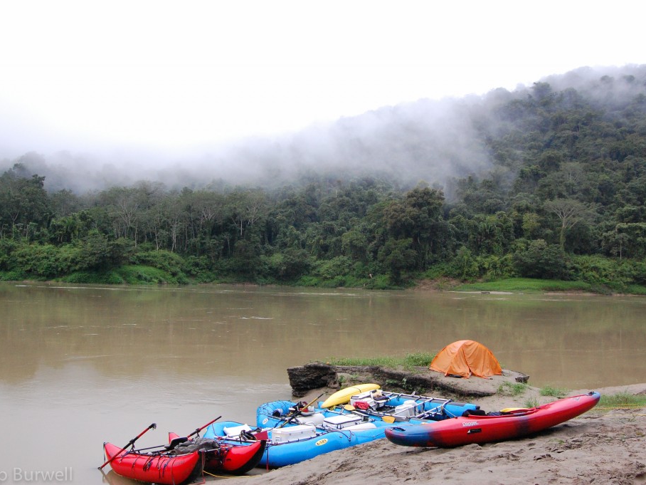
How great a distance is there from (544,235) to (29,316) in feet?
138

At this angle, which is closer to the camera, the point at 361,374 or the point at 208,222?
the point at 361,374

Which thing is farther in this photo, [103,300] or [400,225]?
[400,225]

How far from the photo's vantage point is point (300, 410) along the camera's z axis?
7594 mm

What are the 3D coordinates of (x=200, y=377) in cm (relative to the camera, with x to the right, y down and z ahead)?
(-272, 300, 1098)

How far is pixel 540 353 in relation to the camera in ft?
47.1

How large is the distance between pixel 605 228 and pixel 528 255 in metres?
9.67

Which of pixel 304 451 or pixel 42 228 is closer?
pixel 304 451

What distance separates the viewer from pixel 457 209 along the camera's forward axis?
53.6m

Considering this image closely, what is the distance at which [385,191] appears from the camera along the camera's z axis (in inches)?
2679

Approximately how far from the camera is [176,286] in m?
44.0

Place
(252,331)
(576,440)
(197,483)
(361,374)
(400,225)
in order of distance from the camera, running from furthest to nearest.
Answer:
(400,225) → (252,331) → (361,374) → (197,483) → (576,440)

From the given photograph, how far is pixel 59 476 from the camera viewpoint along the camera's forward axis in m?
6.18

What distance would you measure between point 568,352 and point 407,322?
283 inches

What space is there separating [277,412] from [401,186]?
7149 centimetres

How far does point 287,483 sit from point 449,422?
1.82 metres

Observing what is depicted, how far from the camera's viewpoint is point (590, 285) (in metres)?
41.4

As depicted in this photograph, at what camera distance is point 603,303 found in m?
33.1

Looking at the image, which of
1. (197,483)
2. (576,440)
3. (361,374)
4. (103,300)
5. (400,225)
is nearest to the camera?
(576,440)

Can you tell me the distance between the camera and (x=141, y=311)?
22607mm

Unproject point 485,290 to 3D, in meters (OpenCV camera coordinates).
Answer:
(13.82, 4.12, 42.13)

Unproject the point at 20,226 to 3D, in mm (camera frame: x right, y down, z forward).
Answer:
(-30021, -1620, 48591)

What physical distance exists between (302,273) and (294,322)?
31.2 m
